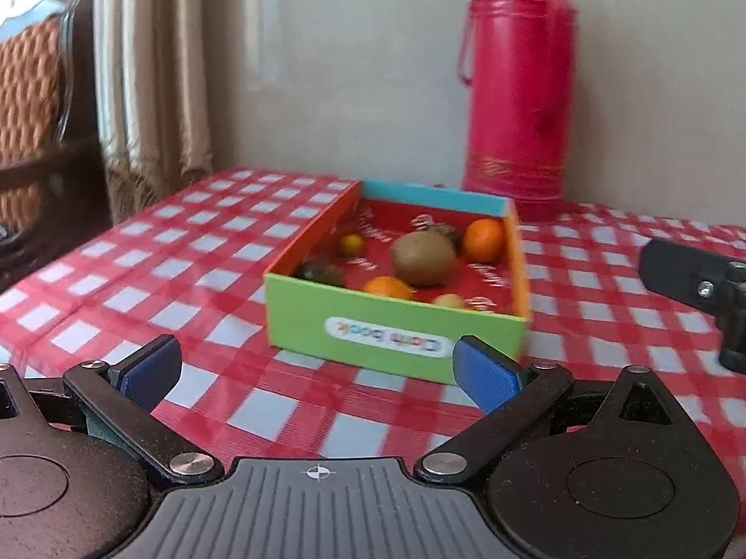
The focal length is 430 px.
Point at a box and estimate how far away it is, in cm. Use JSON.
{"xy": [406, 337], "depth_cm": 24.8}
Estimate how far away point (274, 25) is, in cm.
68.7
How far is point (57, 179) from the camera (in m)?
0.715
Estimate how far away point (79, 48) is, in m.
0.698
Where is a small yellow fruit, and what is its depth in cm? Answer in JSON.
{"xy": [352, 244], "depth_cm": 41.2}
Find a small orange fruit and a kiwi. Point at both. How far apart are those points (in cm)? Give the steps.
Small orange fruit: pixel (483, 241), depth ~ 39.2 cm
Kiwi: pixel (422, 255), depth ~ 35.2 cm
Difference in the image plane ~ 7.2 cm
Depth difference = 39.2 - 35.2 = 4.0 cm
Total distance = sqrt(difference in the image plane**2 + depth difference**2) = sqrt(7.2**2 + 4.0**2) = 8.2 cm
